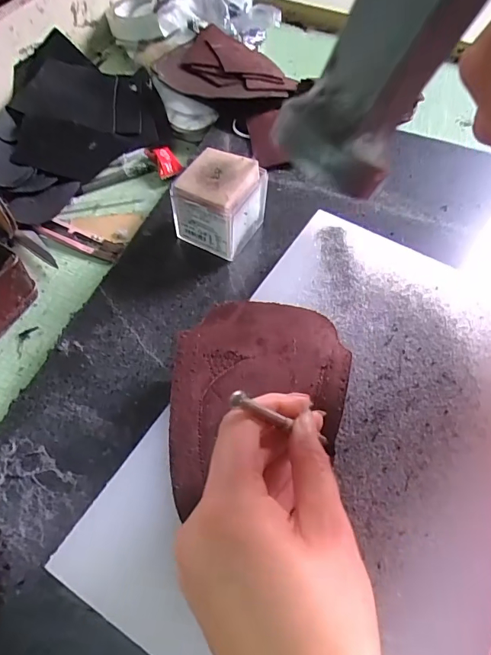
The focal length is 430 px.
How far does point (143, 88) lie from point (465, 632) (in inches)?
20.39

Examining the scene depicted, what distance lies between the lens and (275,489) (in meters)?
0.216

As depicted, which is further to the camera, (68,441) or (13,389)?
(13,389)

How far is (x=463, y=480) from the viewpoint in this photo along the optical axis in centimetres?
23.8

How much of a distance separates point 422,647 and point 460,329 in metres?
0.186

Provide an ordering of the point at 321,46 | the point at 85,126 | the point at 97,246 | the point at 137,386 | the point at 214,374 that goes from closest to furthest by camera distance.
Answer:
1. the point at 214,374
2. the point at 137,386
3. the point at 97,246
4. the point at 85,126
5. the point at 321,46

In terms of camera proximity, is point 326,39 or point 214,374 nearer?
point 214,374

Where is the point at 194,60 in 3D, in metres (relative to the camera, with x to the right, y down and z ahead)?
(-0.056, -0.290, 0.478)

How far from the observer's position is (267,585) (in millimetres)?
143

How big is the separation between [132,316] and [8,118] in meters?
0.288

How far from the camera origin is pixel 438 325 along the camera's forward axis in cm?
29.3

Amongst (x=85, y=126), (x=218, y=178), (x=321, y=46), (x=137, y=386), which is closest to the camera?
(x=137, y=386)

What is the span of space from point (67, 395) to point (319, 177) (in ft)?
0.952

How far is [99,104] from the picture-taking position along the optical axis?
45.9cm

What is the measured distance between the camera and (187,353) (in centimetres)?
27.1

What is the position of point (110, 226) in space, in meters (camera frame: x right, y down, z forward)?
(-0.123, -0.093, 0.400)

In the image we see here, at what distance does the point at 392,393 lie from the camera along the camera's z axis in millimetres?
265

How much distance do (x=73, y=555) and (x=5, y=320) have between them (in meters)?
0.198

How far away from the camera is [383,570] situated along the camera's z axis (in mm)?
213

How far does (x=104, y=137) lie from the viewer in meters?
0.450

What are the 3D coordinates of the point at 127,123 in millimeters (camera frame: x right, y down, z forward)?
(-123, -213, 458)

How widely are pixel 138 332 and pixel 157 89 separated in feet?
0.964

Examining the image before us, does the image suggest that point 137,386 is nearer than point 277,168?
Yes
